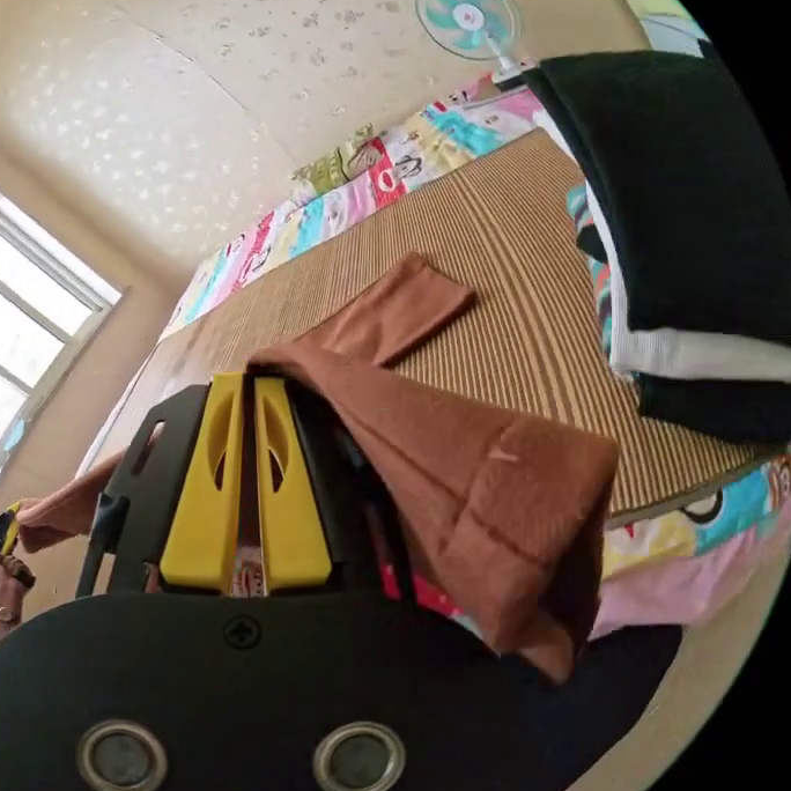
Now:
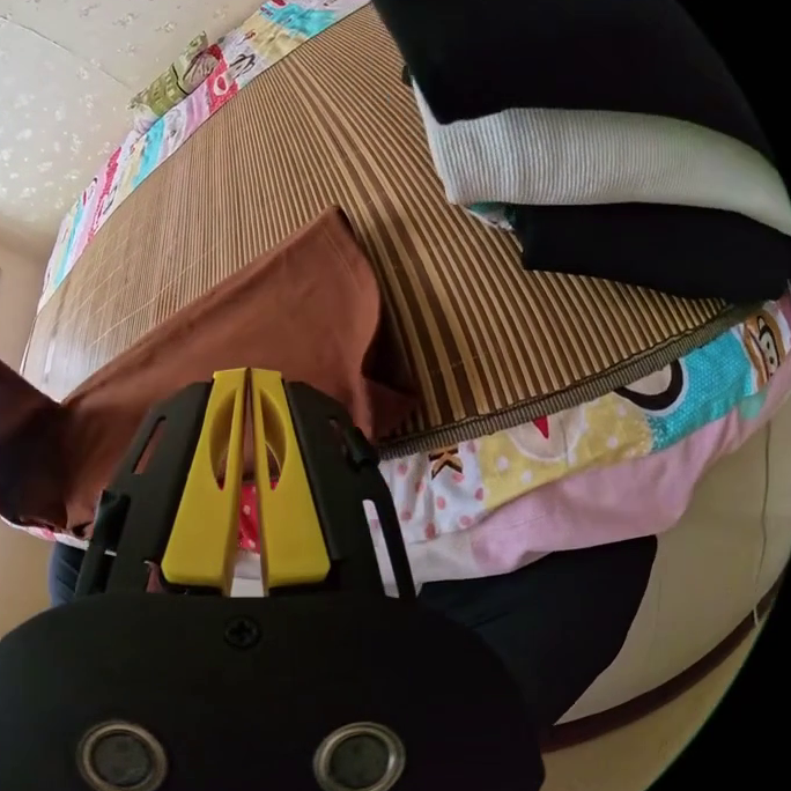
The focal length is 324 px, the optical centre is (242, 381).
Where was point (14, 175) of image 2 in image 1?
[169, 209]
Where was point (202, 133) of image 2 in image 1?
[368, 226]
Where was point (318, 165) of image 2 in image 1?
[488, 291]
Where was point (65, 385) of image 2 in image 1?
hidden
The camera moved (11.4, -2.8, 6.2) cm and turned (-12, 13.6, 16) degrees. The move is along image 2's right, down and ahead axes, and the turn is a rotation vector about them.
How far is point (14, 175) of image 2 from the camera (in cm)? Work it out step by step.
In image 1: (169, 209)
Lens distortion: too large to triangulate
Depth: about 131.8 cm
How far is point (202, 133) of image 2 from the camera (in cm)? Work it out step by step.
In image 1: (368, 226)
Lens distortion: too large to triangulate
Depth: about 66.5 cm
